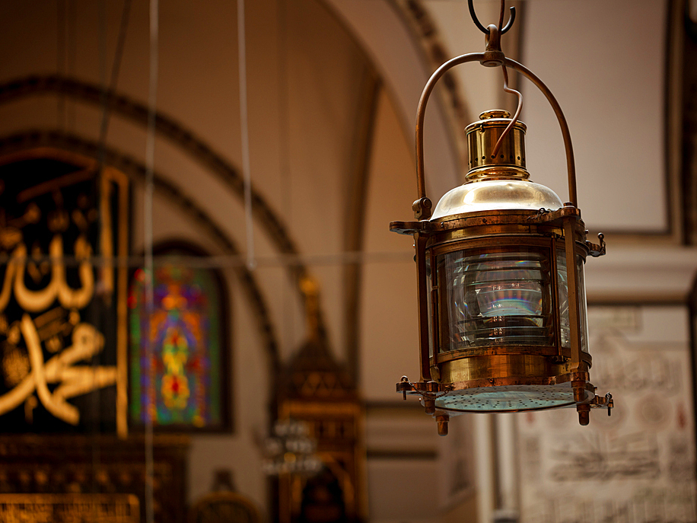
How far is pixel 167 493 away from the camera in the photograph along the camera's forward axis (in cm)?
876

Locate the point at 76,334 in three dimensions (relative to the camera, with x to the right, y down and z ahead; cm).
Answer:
(-242, 65, 911)

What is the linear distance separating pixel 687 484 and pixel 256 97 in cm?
485

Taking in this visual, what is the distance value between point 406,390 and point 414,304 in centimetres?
730

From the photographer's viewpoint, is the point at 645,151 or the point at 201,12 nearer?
the point at 645,151

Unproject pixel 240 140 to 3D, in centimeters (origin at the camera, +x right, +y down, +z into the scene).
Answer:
(-94, -106, 895)

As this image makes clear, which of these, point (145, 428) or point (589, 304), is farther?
point (145, 428)

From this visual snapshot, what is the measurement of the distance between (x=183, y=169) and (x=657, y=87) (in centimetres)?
484

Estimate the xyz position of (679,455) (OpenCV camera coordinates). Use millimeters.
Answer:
(1702, 997, 5293)

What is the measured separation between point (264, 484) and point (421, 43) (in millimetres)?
4806

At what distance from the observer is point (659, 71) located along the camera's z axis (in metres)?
5.41

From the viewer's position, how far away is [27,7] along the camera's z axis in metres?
8.10

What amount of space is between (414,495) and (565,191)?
169 inches

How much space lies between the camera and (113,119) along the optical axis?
906 centimetres

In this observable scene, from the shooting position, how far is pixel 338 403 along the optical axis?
9109 millimetres

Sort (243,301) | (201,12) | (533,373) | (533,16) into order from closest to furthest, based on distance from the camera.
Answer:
(533,373)
(533,16)
(201,12)
(243,301)

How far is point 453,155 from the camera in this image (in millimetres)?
5600

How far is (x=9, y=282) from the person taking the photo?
8.99m

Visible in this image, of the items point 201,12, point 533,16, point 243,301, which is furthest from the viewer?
point 243,301

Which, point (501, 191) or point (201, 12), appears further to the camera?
point (201, 12)

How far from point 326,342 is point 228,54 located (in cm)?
270

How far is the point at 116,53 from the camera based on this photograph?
855cm

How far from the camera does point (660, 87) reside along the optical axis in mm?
5421
